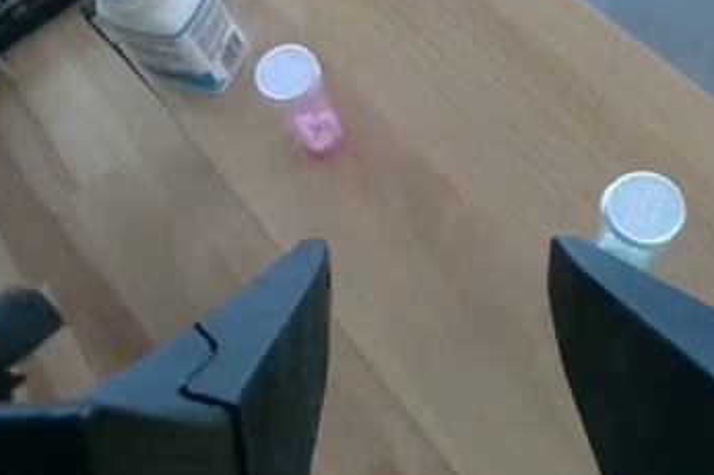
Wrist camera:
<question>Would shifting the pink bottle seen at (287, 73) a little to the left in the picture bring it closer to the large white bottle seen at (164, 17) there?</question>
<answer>yes</answer>
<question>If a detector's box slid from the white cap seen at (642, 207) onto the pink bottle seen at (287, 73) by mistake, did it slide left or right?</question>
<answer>left</answer>
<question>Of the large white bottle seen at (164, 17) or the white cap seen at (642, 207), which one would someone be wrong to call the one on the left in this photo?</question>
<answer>the white cap</answer>
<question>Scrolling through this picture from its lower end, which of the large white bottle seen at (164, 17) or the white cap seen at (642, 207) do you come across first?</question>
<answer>the white cap</answer>
